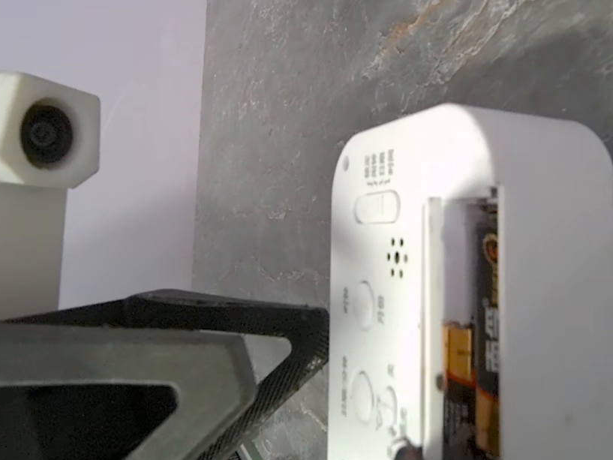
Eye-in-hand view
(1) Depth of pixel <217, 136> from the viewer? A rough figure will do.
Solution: Its depth is about 53 cm.
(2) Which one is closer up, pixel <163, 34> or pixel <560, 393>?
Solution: It's pixel <560, 393>.
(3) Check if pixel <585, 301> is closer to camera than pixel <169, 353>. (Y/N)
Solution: Y
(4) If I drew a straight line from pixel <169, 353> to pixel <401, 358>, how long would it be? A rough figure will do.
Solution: Just about 6 cm.
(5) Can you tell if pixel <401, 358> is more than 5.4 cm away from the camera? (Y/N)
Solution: Y
